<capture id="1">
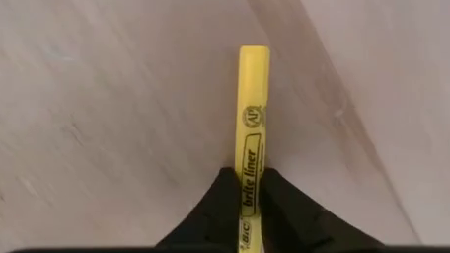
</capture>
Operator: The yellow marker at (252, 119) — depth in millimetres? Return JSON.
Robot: {"answer_mm": 99}
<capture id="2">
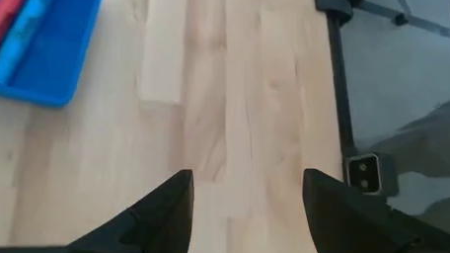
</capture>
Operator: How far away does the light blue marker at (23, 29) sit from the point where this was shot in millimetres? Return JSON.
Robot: {"answer_mm": 283}
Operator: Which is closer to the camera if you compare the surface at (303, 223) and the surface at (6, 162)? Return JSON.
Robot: {"answer": "surface at (6, 162)"}
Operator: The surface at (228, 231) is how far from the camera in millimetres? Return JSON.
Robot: {"answer_mm": 315}
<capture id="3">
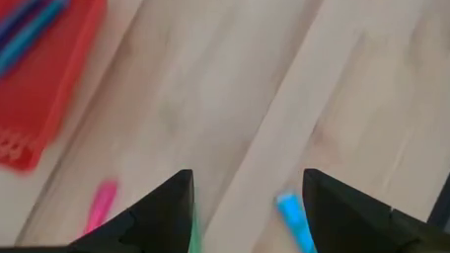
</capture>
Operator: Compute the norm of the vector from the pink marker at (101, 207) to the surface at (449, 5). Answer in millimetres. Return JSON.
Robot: {"answer_mm": 381}
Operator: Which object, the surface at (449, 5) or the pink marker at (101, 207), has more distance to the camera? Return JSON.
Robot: {"answer": "surface at (449, 5)"}
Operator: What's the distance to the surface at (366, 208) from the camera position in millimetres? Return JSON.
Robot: {"answer_mm": 75}
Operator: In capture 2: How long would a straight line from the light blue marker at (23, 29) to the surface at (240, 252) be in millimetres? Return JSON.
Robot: {"answer_mm": 291}
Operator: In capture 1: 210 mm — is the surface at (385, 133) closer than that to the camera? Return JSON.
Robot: {"answer": true}
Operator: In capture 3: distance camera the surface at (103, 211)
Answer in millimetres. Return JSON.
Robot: {"answer_mm": 265}
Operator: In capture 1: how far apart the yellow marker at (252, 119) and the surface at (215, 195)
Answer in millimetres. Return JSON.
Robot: {"answer_mm": 28}
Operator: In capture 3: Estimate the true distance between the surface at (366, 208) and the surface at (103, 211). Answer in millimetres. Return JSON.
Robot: {"answer_mm": 239}
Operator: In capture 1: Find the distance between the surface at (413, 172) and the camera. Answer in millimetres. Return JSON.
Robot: {"answer_mm": 114}
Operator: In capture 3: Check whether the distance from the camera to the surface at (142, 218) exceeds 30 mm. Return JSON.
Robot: {"answer": true}
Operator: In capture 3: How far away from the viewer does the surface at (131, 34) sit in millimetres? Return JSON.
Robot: {"answer_mm": 268}
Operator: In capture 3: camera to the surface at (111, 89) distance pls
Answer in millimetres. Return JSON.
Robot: {"answer_mm": 266}
